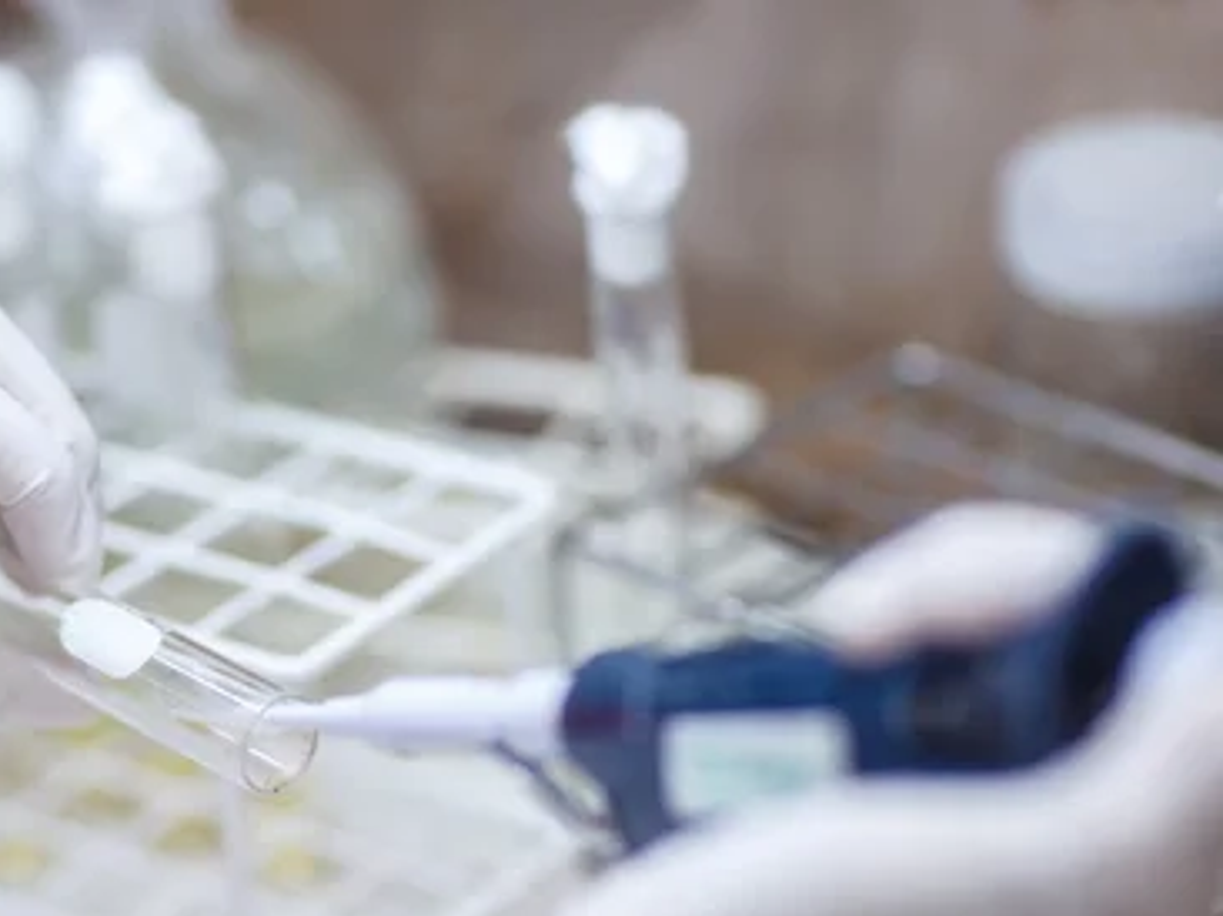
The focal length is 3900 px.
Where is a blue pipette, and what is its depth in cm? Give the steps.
Pixel: (803, 703)
Opposite edges: (282, 723), (1217, 630)
Apparent size = sqrt((1217 - 282)^2 + (723 - 630)^2) = 940 px
Real size: about 16.2 cm
Distance from the camera = focal length * real size / apparent size = 3900 * 16.2 / 940 = 67.2 cm
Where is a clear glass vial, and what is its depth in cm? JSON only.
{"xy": [75, 646], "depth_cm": 81.2}
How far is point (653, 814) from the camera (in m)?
0.699
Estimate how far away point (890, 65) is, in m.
1.092
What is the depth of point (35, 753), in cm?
99.0
